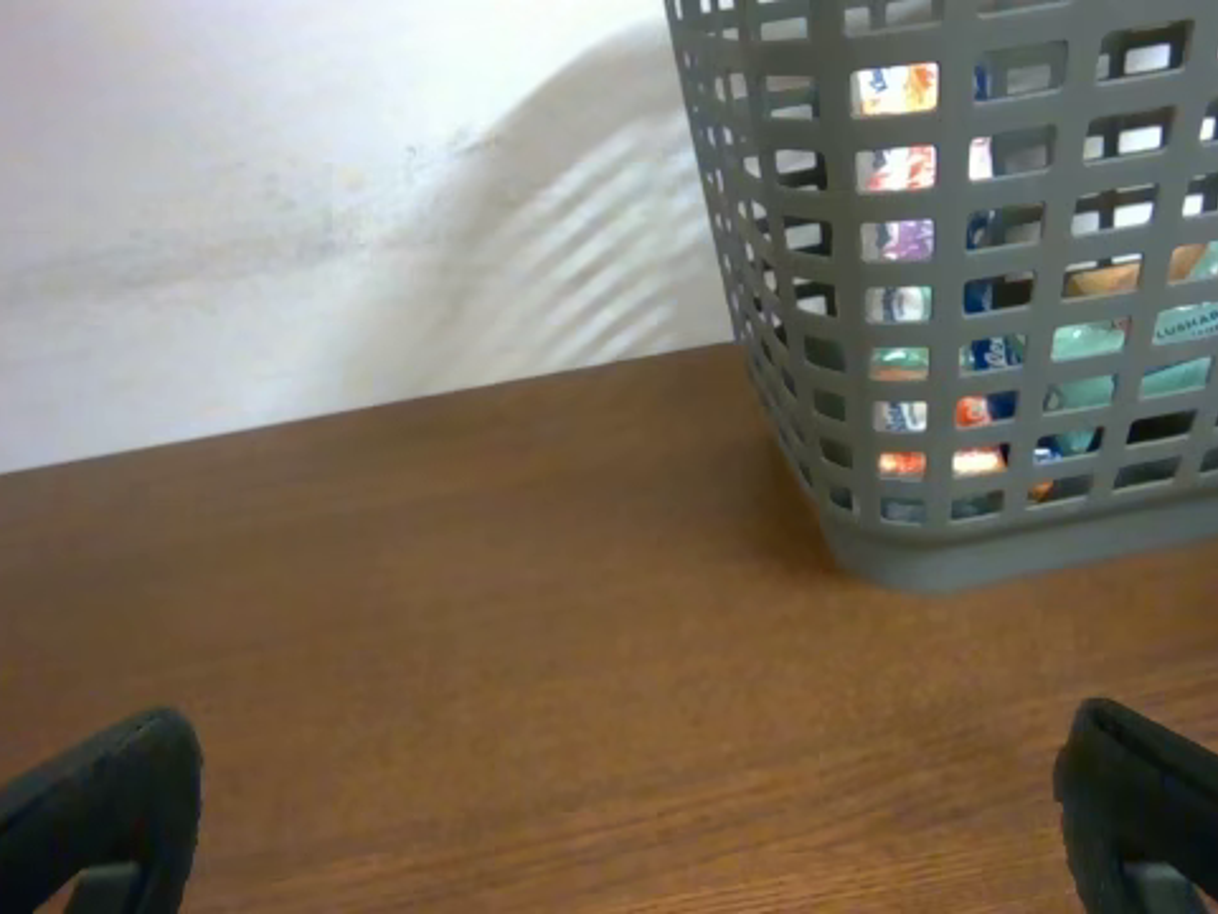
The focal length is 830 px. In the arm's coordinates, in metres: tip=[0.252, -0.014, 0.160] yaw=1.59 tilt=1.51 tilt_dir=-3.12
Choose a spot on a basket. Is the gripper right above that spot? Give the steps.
Basket: at (1100, 321)
Going straight down, the gripper lands: below the image
Error right in the image ≈ 0.148 m
Error up in the image ≈ 0.200 m
Image right, in the arm's axes = (cos(yaw), sin(yaw)) = (cos(1.59), sin(1.59)) = (-0.019, 1.000)
Image up, in the arm's axes = (-sin(yaw), cos(yaw)) = (-1.000, -0.019)
Move = error right × image right + error up × image up = 0.148 × (-0.019, 1.000) + 0.200 × (-1.000, -0.019) = (-0.203, 0.144) m
New position = tip + move = (0.252, -0.014) + (-0.203, 0.144) = (0.049, 0.130) m
Distance to move = √((-0.203)² + 0.144²) = 0.249 m
Lined up (within 0.02 m)? 0.249 ≥ 0.02, so no
